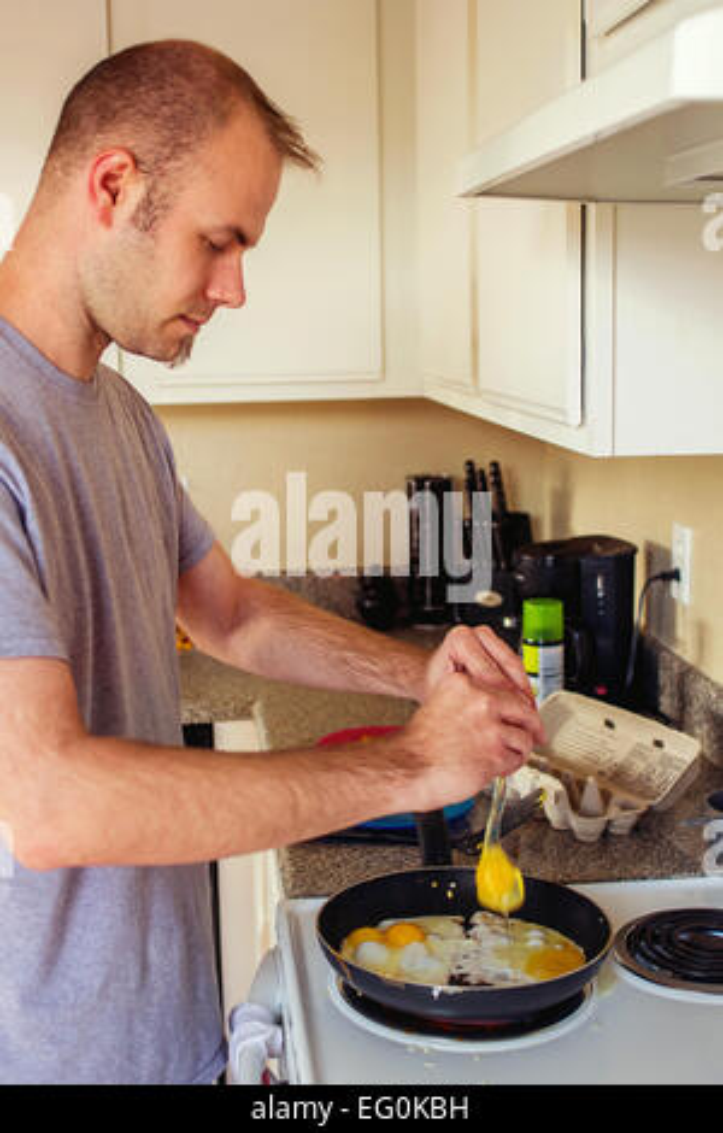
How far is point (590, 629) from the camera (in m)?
2.172
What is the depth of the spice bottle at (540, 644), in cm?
207.4
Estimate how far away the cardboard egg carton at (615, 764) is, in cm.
180.1
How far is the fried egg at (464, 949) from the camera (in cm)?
134.3
